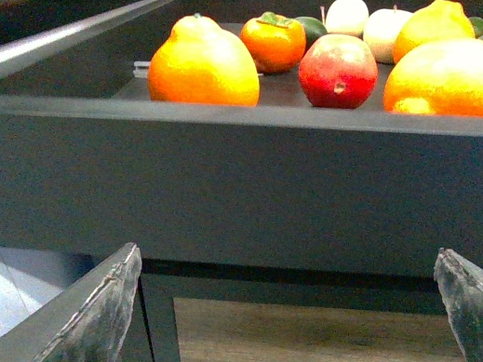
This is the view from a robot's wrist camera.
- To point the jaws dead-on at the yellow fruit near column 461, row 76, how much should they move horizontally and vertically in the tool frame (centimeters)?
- 12.8 cm to the right, then 0.7 cm up
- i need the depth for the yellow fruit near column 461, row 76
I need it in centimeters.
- 24.3 cm
